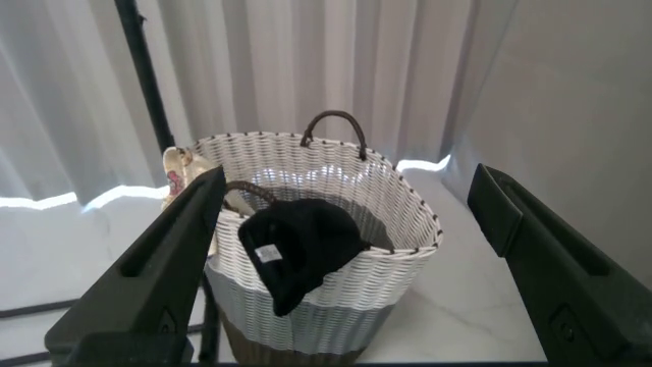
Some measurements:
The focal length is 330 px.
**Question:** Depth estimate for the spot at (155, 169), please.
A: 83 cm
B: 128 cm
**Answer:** B

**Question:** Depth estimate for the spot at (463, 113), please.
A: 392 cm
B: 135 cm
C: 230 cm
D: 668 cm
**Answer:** B

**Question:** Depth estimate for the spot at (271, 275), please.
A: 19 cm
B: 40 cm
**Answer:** B

